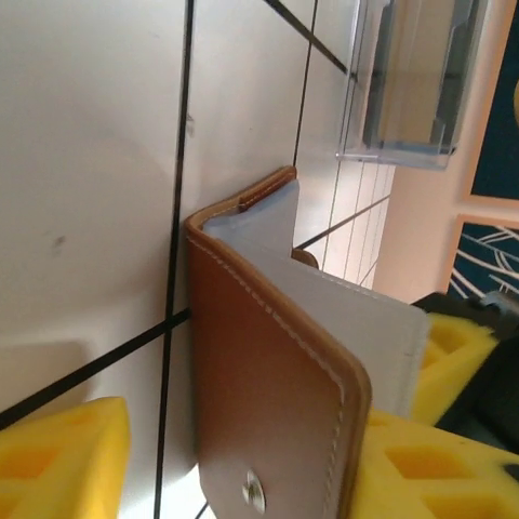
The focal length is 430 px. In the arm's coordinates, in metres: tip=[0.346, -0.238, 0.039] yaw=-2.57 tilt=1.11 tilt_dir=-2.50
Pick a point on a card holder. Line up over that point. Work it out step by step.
Card holder: at (296, 348)
Going straight down, the gripper lands at: (222, 417)
Gap right in the picture ≈ -0.001 m
Gap up in the picture ≈ 0.024 m
Picture right, in the arm's axes = (cos(yaw), sin(yaw)) = (cos(-2.57), sin(-2.57)) = (-0.841, -0.541)
Picture up, in the arm's axes = (-sin(yaw), cos(yaw)) = (0.541, -0.841)
Move = gap right * picture right + gap up * picture up = -0.001 * (-0.841, -0.541) + 0.024 * (0.541, -0.841) = (0.014, -0.020) m
Goal = tip + move = (0.346, -0.238) + (0.014, -0.020) = (0.360, -0.258) m
Distance to move = sqrt(0.014^2 + (-0.020)^2) = 0.024 m
Lined up to begin with (within 0.02 m)? 0.024 >= 0.02, so no
